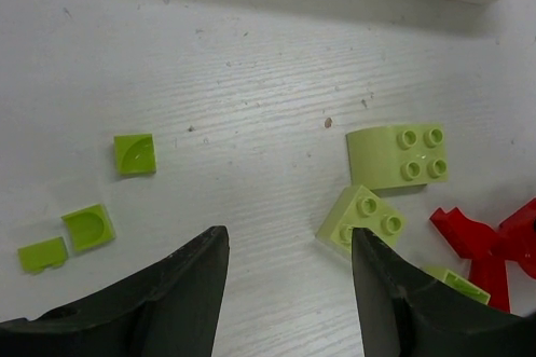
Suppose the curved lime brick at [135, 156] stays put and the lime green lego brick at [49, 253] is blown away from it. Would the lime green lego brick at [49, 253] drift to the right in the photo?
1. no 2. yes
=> 1
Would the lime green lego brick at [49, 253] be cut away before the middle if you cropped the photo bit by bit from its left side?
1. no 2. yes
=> 2
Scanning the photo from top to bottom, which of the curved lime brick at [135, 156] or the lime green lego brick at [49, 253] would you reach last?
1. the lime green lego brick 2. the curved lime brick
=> 1
